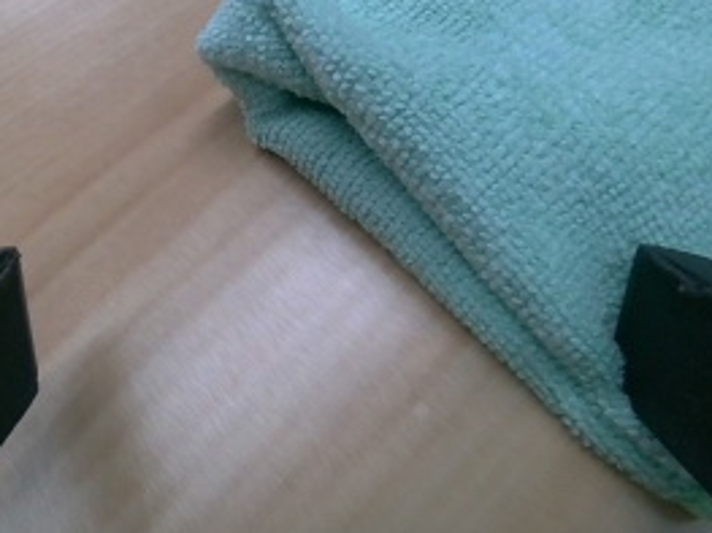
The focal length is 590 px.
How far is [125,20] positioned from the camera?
0.136 meters

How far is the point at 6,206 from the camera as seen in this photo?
11.4 centimetres

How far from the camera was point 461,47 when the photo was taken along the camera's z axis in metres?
0.101

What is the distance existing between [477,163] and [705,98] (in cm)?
5.4

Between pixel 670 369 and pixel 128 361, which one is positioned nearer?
pixel 670 369

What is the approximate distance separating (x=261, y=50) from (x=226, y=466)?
0.230ft

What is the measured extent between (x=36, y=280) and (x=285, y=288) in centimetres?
4.9

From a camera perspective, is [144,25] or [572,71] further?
[144,25]

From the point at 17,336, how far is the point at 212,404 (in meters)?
0.036

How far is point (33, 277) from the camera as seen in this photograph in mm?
108

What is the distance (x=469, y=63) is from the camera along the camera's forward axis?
9.8 centimetres

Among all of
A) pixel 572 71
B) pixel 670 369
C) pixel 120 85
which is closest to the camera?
pixel 670 369

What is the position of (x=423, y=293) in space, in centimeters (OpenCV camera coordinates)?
(1.2, 0.5, 11.1)

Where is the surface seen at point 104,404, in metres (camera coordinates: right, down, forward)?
(-0.045, 0.025, 0.099)

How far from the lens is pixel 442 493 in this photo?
97 millimetres

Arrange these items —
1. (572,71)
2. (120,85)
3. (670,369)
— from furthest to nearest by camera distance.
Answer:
(120,85), (572,71), (670,369)

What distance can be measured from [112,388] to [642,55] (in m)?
0.109

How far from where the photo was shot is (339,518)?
9.4 centimetres

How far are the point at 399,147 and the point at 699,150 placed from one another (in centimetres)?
4.8

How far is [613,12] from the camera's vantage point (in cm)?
11.2

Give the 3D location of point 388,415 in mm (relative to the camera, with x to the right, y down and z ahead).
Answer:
(5, 25, 101)

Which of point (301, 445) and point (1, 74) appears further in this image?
point (1, 74)

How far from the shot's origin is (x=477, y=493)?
97 mm
